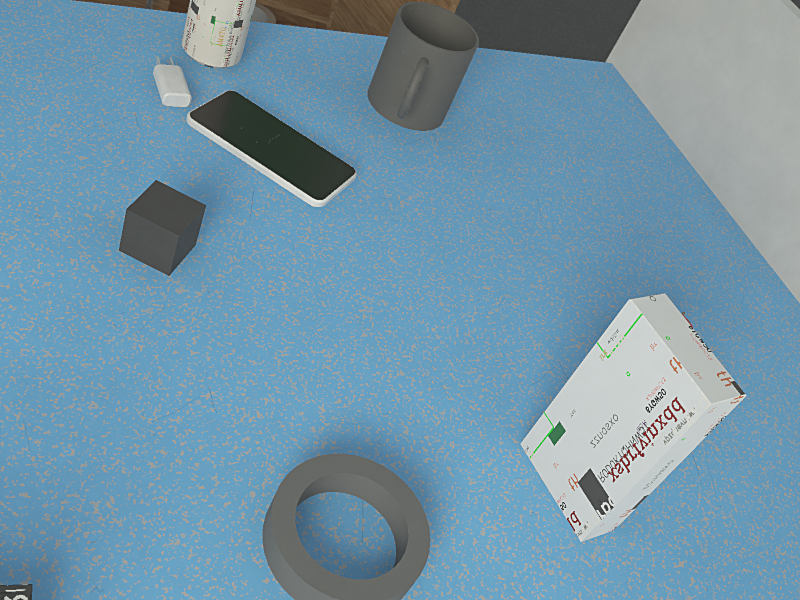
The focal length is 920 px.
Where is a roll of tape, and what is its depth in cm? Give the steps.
Position in the image: (362, 486)
Endpoints: (263, 527), (428, 527)
Apparent size = 428 − 263 = 165 px
Real size ≈ 10.9 cm
Distance from the camera = focal length × real size ÷ apparent size = 920 × 10.9 ÷ 165 = 60.8 cm
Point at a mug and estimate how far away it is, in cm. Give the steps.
Position in the image: (422, 68)
Endpoints: (382, 51), (460, 82)
Apparent size = √((460 − 382)² + (82 − 51)²) = 84 px
Real size ≈ 8.6 cm
Distance from the camera = focal length × real size ÷ apparent size = 920 × 8.6 ÷ 84 = 94.2 cm
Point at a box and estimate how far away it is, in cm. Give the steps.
Position in the image: (629, 415)
Endpoints: (575, 371), (674, 467)
Apparent size = √((674 − 575)² + (467 − 371)²) = 138 px
Real size ≈ 9.3 cm
Distance from the camera = focal length × real size ÷ apparent size = 920 × 9.3 ÷ 138 = 62.0 cm
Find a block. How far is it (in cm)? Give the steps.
Position in the image: (161, 227)
Endpoints: (143, 262), (178, 191)
Apparent size = √((178 − 143)² + (262 − 191)²) = 79 px
Real size ≈ 6.2 cm
Distance from the camera = focal length × real size ÷ apparent size = 920 × 6.2 ÷ 79 = 72.2 cm
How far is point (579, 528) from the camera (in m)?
0.672
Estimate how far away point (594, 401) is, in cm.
64.3
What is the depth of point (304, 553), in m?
0.564
